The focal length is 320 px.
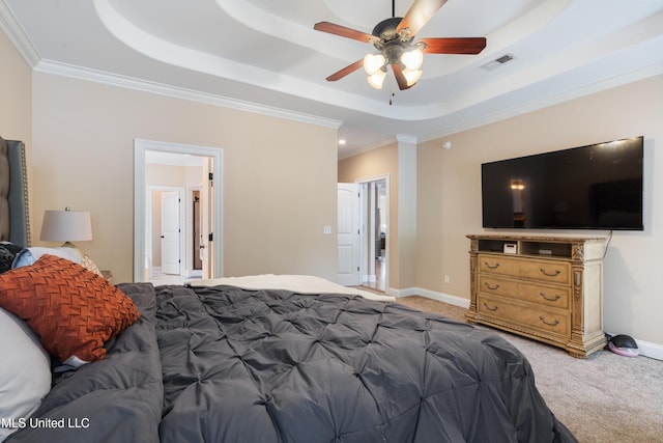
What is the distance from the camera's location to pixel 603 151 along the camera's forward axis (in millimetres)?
3098

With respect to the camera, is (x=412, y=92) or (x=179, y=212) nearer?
(x=412, y=92)

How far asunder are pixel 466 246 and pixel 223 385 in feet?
14.0

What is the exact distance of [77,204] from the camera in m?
3.07

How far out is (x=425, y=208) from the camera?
5.23 m

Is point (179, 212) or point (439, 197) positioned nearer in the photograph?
point (439, 197)

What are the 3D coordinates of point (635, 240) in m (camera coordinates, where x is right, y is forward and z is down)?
(2.82, 3.01, 0.17)

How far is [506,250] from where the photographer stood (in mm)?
3533

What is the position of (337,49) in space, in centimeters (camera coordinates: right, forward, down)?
(6, 319, -169)

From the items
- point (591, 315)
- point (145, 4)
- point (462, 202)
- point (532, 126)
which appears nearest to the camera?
point (145, 4)

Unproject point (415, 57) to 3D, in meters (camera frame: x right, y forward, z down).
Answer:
(0.58, 2.22, -1.12)

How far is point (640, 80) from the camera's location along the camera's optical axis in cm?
298

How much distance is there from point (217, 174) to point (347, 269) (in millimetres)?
3317

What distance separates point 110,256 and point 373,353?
3111 mm

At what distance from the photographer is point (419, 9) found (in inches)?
73.9

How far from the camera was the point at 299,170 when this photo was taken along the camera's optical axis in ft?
13.9

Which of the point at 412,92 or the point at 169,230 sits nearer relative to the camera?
the point at 412,92

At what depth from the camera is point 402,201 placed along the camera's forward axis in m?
5.30

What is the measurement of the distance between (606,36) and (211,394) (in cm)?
387

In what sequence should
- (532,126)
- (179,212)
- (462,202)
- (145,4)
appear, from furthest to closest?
(179,212)
(462,202)
(532,126)
(145,4)

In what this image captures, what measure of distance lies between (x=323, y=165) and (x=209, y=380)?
3.68 metres

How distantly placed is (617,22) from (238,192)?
3829 mm

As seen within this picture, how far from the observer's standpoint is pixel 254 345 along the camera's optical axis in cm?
125
